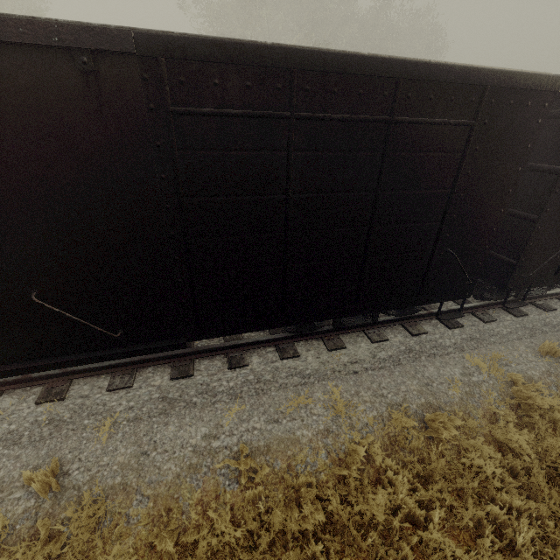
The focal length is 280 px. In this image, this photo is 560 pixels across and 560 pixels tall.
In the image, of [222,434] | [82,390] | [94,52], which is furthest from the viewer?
[82,390]

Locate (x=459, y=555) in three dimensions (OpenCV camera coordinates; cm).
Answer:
(212, 324, 330)

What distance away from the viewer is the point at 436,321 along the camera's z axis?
6.88 metres

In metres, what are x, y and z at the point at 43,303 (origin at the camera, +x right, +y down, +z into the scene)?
(-2.79, 0.27, 3.30)

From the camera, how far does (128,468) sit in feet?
12.9

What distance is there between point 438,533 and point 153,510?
3594 millimetres

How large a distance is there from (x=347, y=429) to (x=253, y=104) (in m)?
4.85

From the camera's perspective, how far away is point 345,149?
357 centimetres

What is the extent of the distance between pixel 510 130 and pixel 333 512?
5894 millimetres

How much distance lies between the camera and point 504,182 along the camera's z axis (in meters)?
4.53

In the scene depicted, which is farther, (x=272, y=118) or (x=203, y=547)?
(x=203, y=547)

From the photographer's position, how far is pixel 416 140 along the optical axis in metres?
3.78

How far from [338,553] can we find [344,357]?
2933 mm

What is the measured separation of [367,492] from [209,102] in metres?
5.56

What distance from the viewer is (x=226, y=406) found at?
482cm

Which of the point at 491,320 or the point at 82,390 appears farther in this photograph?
the point at 491,320

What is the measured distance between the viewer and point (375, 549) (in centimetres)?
360

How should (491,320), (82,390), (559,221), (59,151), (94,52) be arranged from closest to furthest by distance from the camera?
(94,52) → (59,151) → (82,390) → (559,221) → (491,320)

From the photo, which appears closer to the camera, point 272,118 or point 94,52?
point 94,52

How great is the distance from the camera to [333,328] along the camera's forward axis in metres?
6.16

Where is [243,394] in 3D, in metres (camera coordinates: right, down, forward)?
(-0.65, 2.04, 5.01)

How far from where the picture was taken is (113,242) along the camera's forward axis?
3.31m

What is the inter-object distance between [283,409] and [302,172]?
3799 mm
